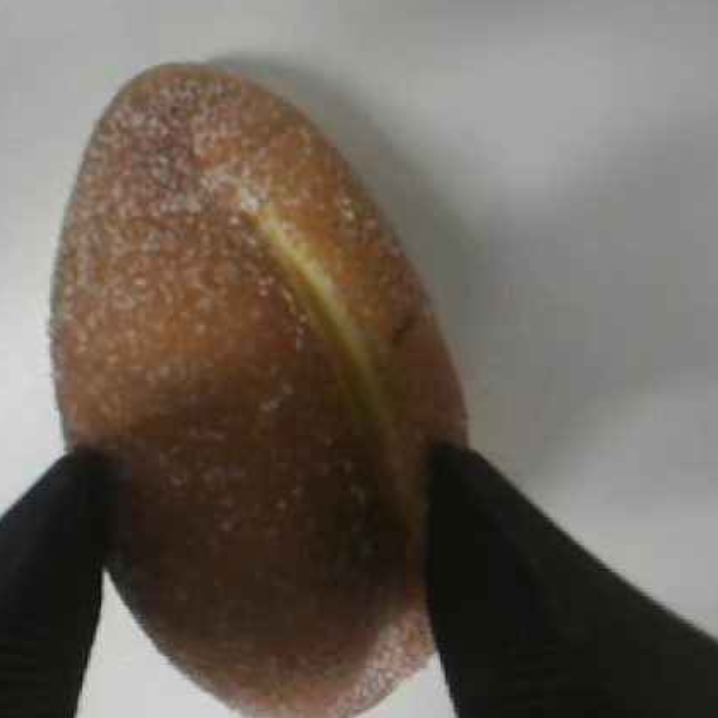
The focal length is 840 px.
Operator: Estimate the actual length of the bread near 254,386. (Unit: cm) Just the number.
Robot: 10.1
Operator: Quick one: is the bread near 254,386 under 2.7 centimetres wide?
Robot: No.
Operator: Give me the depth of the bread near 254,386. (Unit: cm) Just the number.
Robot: 11.1
